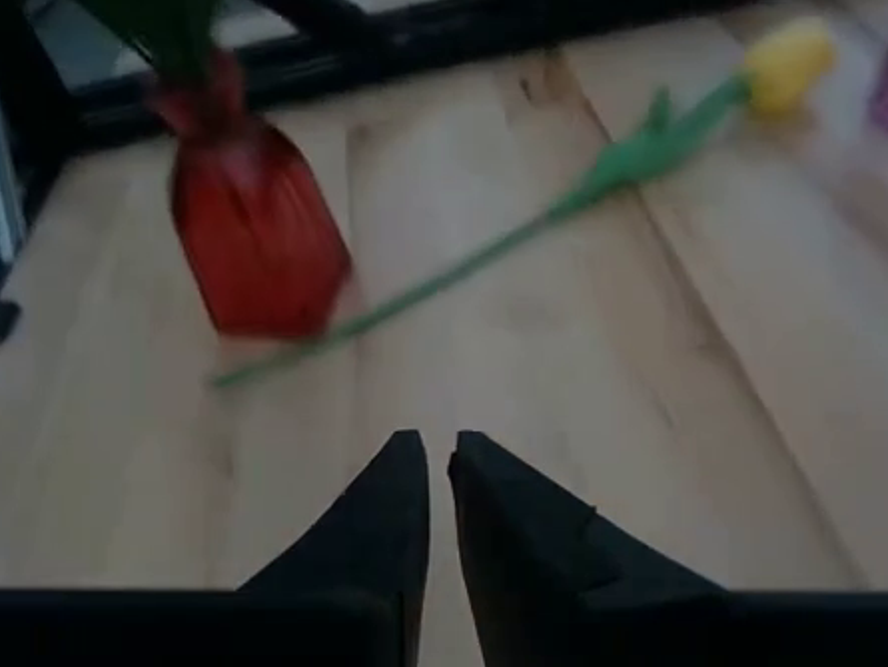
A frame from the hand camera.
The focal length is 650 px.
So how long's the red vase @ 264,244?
103 mm
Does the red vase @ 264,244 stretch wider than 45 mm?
Yes
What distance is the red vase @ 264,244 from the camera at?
250 mm
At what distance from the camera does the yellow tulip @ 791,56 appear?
297 mm
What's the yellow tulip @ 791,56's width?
42 mm
